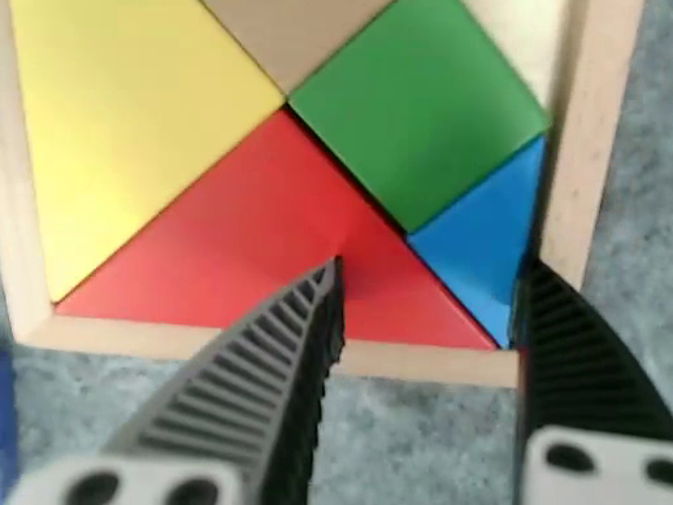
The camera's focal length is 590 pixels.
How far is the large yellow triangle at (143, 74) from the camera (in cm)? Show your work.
Real size ≈ 4.0 cm
Edges: (22, 91), (251, 60)
Size in pixels = √((251 - 22)² + (91 - 60)²) = 231 px
Distance = focal length × real size / size in pixels = 590 × 4.0 / 231 = 10.2 cm
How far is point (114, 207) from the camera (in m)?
0.11
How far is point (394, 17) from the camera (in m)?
0.09
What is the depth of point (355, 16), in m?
0.09
